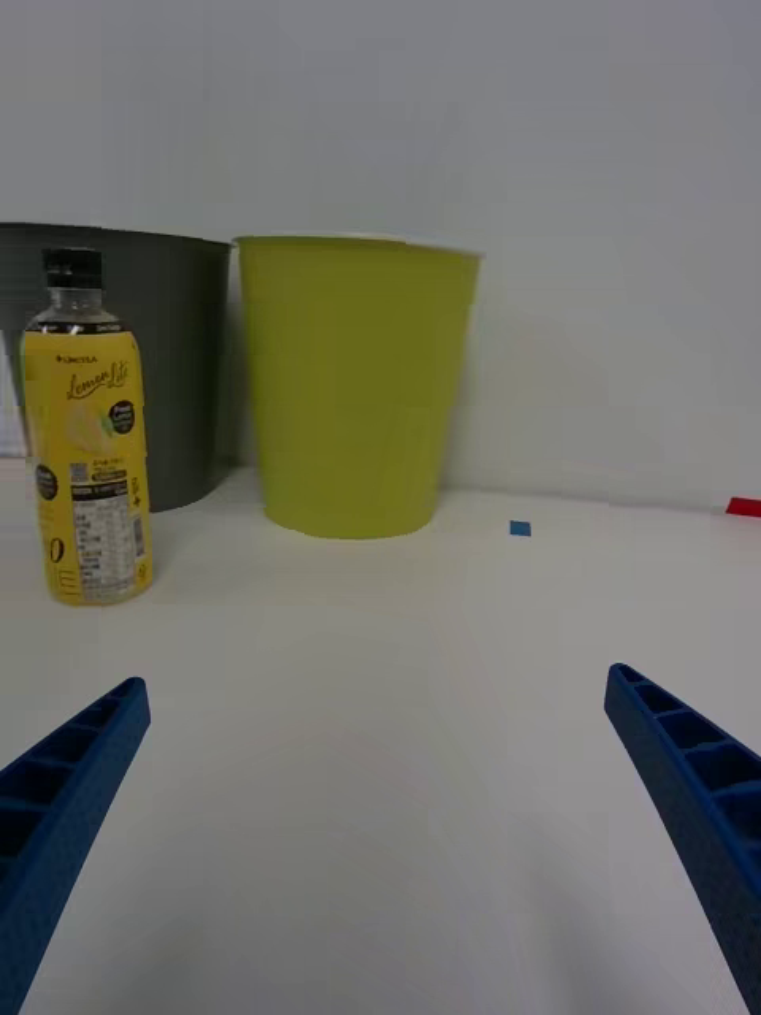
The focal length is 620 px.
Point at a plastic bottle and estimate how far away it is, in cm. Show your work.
Position in the image: (89, 448)
Edge pixels: (70, 249), (101, 604)
Apparent span = sqrt((101 - 70)**2 + (604 - 249)**2) = 356 px
Real span ~ 20.4 cm
Distance from the camera = focal length * real span / apparent span = 620 * 20.4 / 356 = 35.5 cm
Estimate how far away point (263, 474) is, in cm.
54.9
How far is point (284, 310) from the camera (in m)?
0.458
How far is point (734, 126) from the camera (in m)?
0.521
